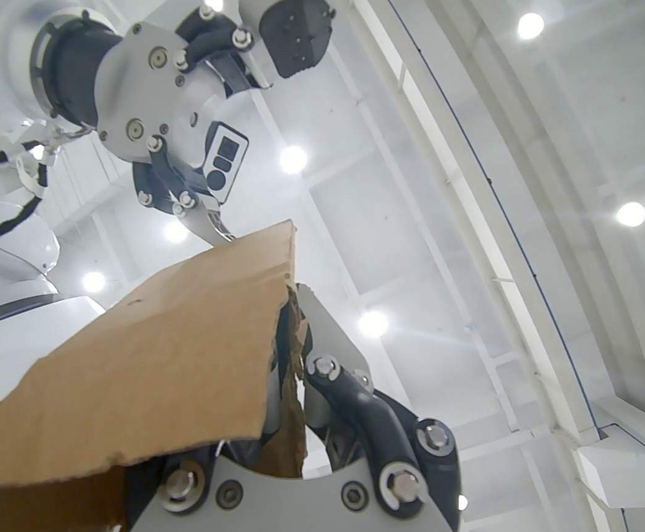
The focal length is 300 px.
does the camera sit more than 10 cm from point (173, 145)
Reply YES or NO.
YES
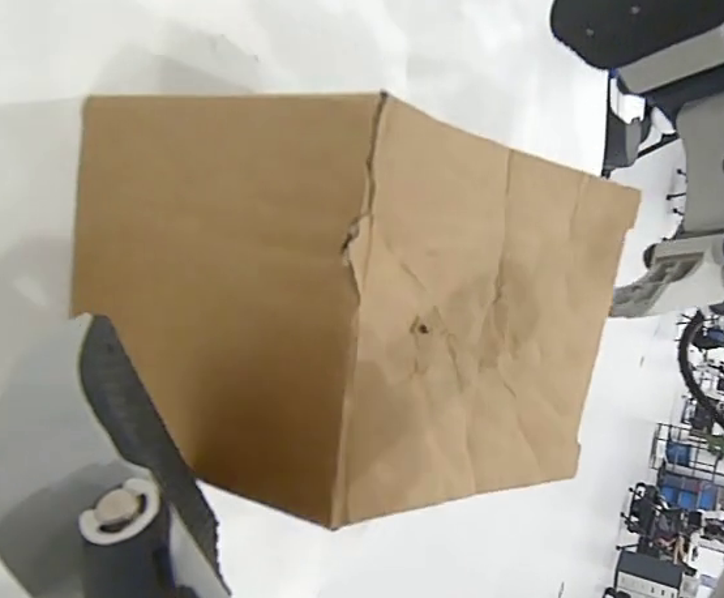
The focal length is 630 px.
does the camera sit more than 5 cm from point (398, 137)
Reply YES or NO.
YES
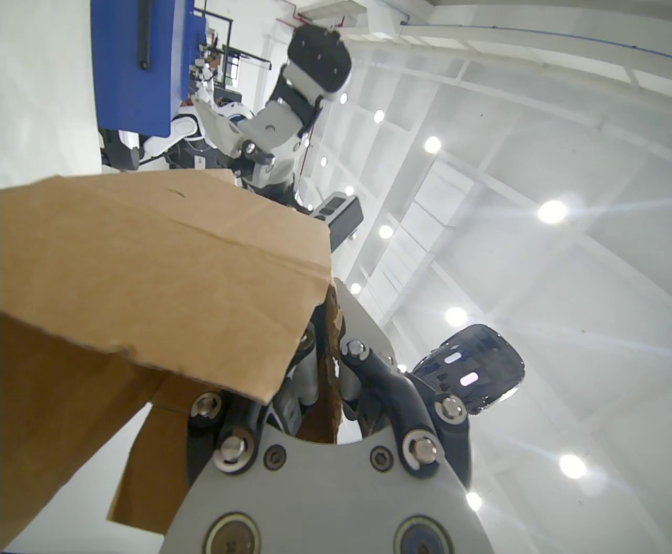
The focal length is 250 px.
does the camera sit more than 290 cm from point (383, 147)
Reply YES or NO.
YES
